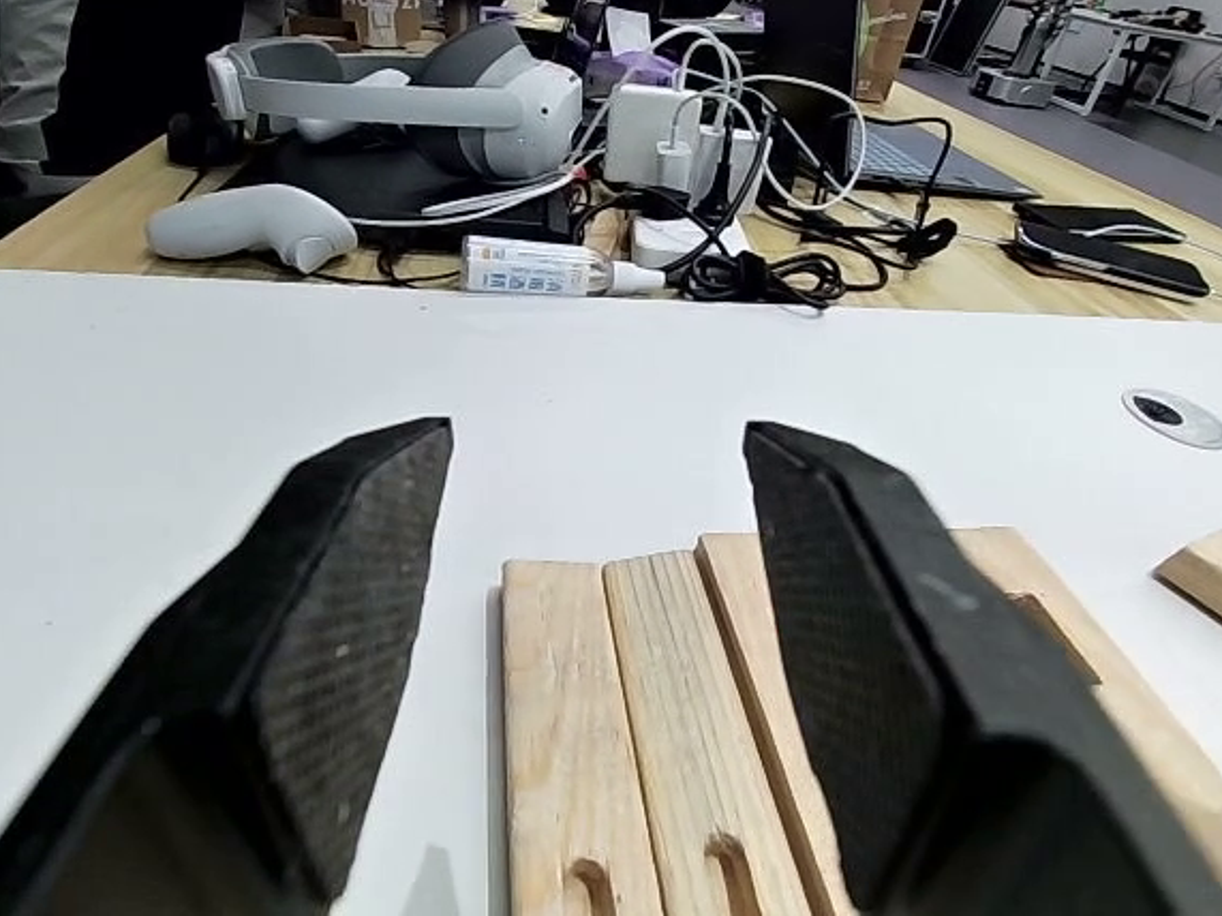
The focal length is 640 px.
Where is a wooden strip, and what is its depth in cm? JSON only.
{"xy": [583, 861], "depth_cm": 16.1}
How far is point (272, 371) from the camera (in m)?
0.339
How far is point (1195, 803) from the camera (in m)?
0.182
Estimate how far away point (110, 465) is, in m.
0.276
